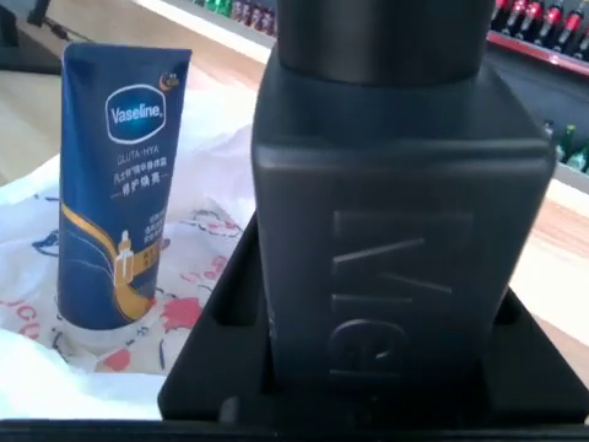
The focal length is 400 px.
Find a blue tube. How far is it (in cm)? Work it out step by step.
Position in the image: (122, 184)
Edge pixels: (60, 184), (169, 192)
Size in the image = √((169 - 60)² + (192 - 184)²) = 109 px
Physical size ≈ 6.2 cm
Depth = focal length · physical size / size in the image = 400 · 6.2 / 109 = 22.8 cm
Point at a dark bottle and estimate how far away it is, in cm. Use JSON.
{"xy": [398, 210], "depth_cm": 5.1}
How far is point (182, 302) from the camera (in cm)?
32.0
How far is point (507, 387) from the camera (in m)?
0.068
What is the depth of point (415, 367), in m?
0.071
